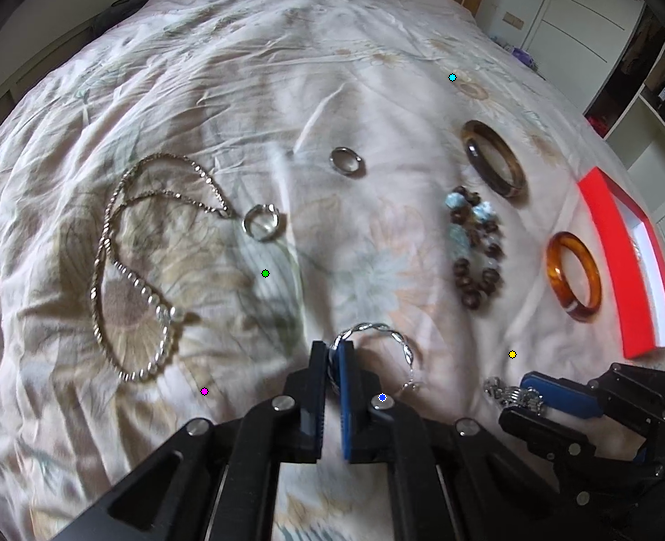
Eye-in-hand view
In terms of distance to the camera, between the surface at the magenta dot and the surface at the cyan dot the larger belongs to the surface at the cyan dot.
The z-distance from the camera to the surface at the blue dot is 81 mm.
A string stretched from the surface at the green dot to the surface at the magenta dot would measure 60 mm.
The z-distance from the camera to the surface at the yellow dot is 135 mm.
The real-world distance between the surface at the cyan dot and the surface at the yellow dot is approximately 332 mm.
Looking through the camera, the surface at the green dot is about 126 mm away.
